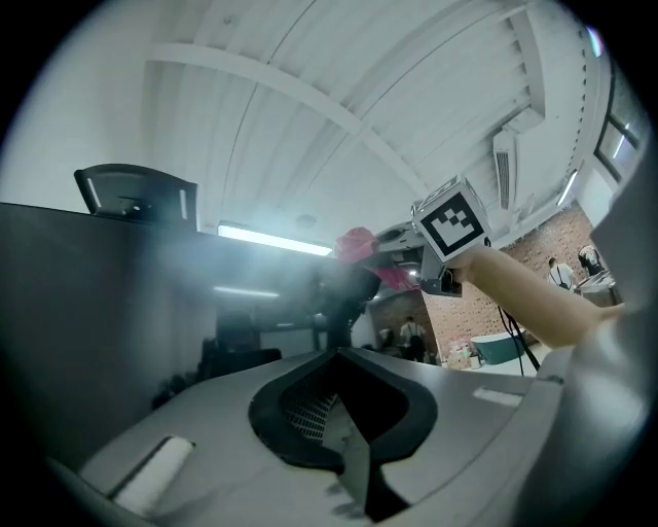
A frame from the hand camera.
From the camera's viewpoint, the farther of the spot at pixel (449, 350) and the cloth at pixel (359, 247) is the spot at pixel (449, 350).
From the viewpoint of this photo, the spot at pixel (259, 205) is 150 cm away.
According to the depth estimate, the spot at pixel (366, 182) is 145 cm from the camera.
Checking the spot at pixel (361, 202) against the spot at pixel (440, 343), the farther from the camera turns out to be the spot at pixel (440, 343).
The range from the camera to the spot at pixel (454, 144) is 104 cm.
